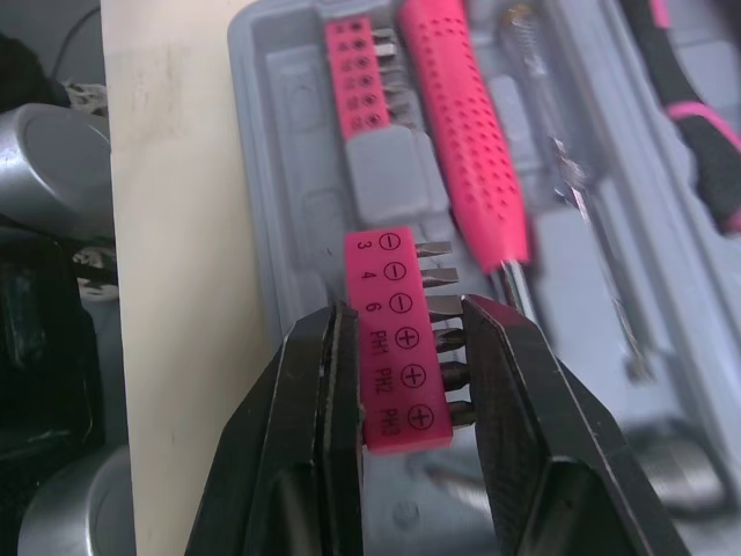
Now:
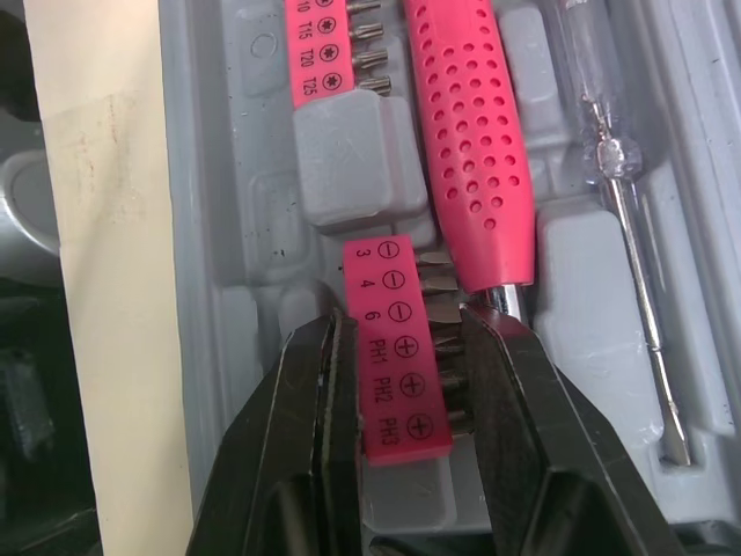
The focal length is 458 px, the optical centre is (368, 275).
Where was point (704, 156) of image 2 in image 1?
[632, 172]
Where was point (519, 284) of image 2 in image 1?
[520, 261]
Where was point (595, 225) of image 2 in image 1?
[569, 218]
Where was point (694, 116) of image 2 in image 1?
[622, 146]
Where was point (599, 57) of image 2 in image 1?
[555, 110]
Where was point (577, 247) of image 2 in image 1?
[556, 234]
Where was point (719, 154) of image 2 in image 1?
[640, 170]
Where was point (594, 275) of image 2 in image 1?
[571, 252]
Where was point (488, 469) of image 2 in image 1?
on the gripper
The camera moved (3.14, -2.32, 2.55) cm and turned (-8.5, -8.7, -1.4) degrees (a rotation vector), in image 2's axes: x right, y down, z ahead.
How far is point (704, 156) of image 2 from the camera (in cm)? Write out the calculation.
Same point in image 1: (632, 172)
Lens distortion: small
With the camera's turn undone = (632, 172) rotated by (8.5, 8.7, 1.4) degrees = (755, 90)
Disparity in y = 90 - 156 = -66 px
Pixels from centre = 90 - 275 = -185 px
Depth = (focal length * move down - pixels from centre * move ahead) / disparity = (458 * (-2.32) - (-185) * 2.55) / (-66) = (-1062.56 - (-471.75)) / (-66) = -590.81 / (-66) = 9.0 cm
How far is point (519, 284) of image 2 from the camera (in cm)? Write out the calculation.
Same point in image 1: (520, 261)
Lens distortion: small
With the camera's turn undone = (520, 261) rotated by (8.5, 8.7, 1.4) degrees = (606, 194)
Disparity in y = 194 - 284 = -90 px
Pixels from centre = 194 - 275 = -81 px
Depth = (focal length * move down - pixels from centre * move ahead) / disparity = (458 * (-2.32) - (-81) * 2.55) / (-90) = (-1062.56 - (-206.55)) / (-90) = -856.01 / (-90) = 9.5 cm
